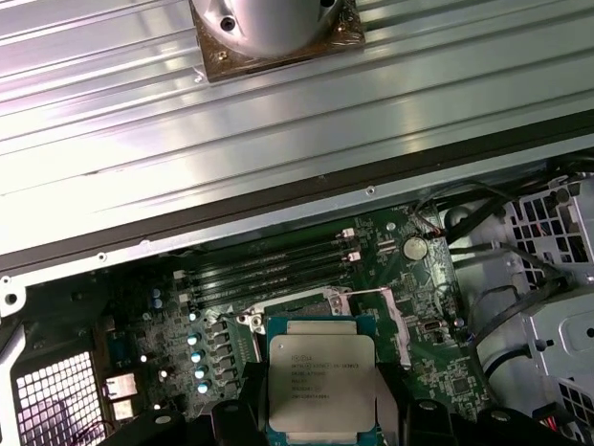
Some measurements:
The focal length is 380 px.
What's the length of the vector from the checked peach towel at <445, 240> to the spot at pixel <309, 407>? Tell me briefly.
I can't spot any checked peach towel.

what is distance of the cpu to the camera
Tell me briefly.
Seen from the camera, the cpu lies at a depth of 151 millimetres.

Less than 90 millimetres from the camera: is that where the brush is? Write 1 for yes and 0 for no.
I can't see the brush here.

